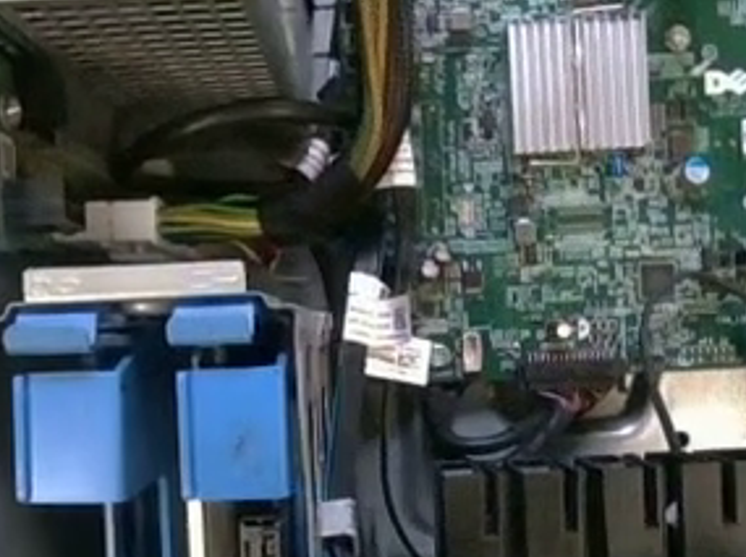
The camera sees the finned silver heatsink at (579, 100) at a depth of 0.33 meters.
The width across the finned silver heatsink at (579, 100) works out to 0.04 meters.
